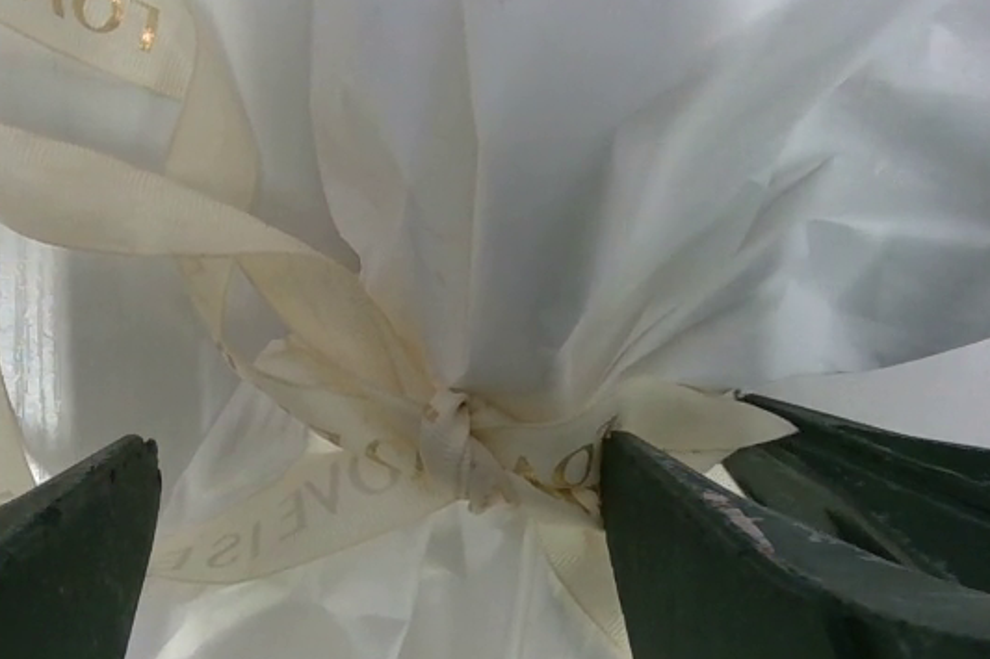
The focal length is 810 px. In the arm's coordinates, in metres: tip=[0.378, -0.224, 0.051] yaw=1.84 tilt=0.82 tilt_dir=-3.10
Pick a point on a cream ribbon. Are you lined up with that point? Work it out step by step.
Cream ribbon: pixel (424, 448)
Going straight down, the gripper lands at: (368, 446)
Gap right in the picture: about 0.009 m
Gap up in the picture: about 0.001 m
Picture right, in the arm's axes = (cos(yaw), sin(yaw)) = (cos(1.84), sin(1.84)) = (-0.266, 0.964)
Picture up, in the arm's axes = (-sin(yaw), cos(yaw)) = (-0.964, -0.266)
Move = gap right * picture right + gap up * picture up = 0.009 * (-0.266, 0.964) + 0.001 * (-0.964, -0.266) = (-0.003, 0.008) m
Target = tip + move = (0.378, -0.224) + (-0.003, 0.008) = (0.375, -0.216) m
Distance to move = sqrt((-0.003)^2 + 0.008^2) = 0.009 m
Lined up (within 0.02 m)? 0.009 < 0.02, so yes
